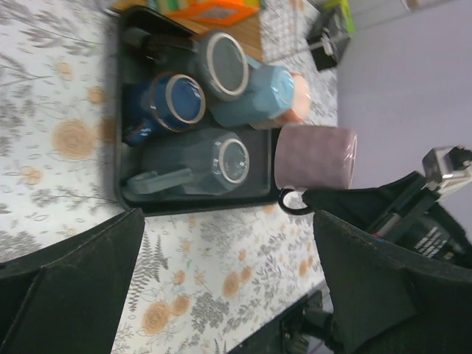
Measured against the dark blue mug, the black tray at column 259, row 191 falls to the right in the image.
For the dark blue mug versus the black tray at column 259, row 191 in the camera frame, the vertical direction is up.
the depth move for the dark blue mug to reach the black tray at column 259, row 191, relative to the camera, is farther
